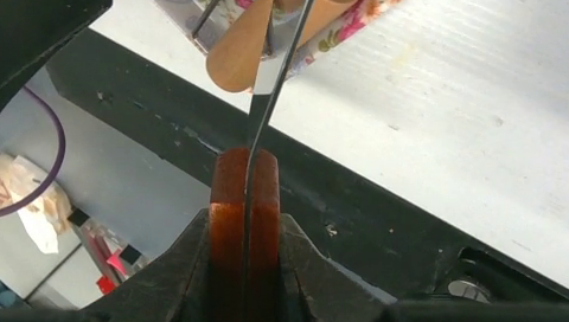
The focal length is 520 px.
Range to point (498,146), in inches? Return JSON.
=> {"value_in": 9.8}
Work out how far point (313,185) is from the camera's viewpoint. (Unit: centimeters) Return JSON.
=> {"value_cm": 37.3}
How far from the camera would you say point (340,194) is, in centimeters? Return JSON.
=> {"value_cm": 36.1}
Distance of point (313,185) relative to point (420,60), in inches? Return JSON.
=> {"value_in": 6.0}
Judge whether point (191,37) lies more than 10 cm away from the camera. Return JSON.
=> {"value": true}
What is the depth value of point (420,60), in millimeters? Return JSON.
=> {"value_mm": 240}
